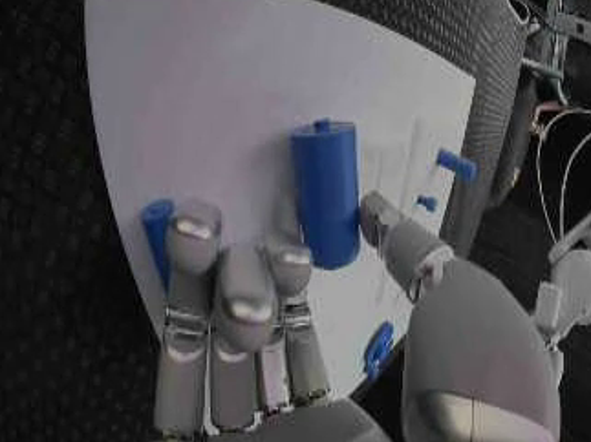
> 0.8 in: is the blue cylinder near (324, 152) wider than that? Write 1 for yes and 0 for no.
1
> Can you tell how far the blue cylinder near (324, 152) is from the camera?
Depth: 4 in.
